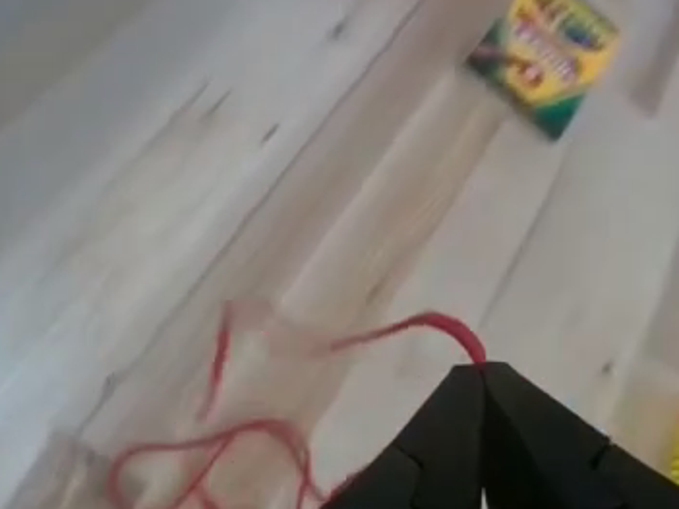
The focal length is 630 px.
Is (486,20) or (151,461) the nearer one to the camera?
(151,461)

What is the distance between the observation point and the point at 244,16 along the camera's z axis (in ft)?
1.084

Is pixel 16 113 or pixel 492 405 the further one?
pixel 16 113

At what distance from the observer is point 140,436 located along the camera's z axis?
0.251m

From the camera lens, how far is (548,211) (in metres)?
0.347

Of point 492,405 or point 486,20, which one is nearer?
point 492,405

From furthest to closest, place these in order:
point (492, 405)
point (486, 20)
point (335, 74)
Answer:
point (486, 20)
point (335, 74)
point (492, 405)

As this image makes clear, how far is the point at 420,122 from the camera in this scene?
1.118ft

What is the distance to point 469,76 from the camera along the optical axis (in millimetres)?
362

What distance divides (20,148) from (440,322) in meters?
0.196

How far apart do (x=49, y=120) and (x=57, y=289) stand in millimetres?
74

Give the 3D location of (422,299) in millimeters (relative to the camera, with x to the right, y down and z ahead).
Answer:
(42, 22, 305)

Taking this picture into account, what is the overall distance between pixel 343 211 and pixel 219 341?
0.086 m

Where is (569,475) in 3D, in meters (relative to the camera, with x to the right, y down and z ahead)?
(0.024, 0.023, 0.063)

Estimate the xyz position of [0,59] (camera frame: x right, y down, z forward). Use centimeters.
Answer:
(-13.9, -8.1, 28.6)

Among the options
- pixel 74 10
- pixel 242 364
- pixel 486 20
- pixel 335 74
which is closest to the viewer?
pixel 242 364

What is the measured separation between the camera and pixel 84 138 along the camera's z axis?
0.936ft

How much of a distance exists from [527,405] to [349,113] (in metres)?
0.265

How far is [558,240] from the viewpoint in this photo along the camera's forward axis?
13.46 inches

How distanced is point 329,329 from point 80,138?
0.439ft

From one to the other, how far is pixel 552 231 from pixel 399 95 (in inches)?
4.47

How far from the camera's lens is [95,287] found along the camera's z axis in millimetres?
265

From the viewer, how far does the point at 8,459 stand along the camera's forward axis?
237mm
